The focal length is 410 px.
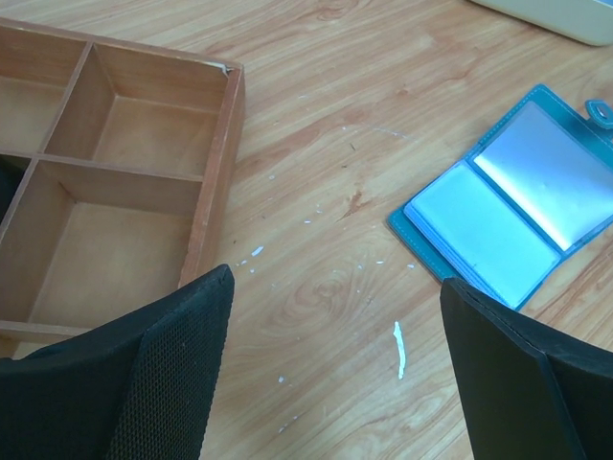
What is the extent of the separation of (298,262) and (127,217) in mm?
106

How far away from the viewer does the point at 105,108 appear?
11.06 inches

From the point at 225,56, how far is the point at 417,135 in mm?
159

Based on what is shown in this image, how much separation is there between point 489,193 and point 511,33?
7.76 inches

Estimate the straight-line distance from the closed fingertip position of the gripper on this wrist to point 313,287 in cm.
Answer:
11.0

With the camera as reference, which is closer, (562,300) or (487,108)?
(562,300)

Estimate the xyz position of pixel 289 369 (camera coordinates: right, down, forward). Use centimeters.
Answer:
(-0.9, 8.0, 23.7)

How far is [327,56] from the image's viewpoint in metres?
0.336

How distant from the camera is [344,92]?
0.322 m

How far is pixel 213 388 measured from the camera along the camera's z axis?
13.2 centimetres

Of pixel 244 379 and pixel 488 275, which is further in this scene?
pixel 488 275

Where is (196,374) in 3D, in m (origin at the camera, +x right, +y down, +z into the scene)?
(-0.030, 0.040, 0.116)

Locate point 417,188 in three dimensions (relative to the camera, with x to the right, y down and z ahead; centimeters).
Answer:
(8.0, -3.0, 29.4)

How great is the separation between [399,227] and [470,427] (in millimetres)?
172

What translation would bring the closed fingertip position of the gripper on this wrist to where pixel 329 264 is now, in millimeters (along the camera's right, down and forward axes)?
(4, 2, 116)

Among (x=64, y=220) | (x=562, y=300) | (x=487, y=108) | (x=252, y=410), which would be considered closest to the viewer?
(x=252, y=410)

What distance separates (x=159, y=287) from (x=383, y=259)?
138mm

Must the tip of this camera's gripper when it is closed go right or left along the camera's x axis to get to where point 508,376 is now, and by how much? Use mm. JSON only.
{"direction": "right", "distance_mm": 33}

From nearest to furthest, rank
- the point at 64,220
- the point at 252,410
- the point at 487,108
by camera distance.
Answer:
the point at 252,410, the point at 64,220, the point at 487,108

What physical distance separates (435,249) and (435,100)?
135 millimetres

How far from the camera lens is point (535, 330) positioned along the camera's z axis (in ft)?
0.297

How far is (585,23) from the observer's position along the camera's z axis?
0.358 meters

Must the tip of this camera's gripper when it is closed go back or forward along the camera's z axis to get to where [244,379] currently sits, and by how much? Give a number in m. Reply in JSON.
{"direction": "forward", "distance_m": 0.084}

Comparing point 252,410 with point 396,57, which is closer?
point 252,410

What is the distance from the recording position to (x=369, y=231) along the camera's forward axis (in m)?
0.276

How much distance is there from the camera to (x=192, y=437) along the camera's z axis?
0.114 metres

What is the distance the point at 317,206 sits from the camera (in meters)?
0.280
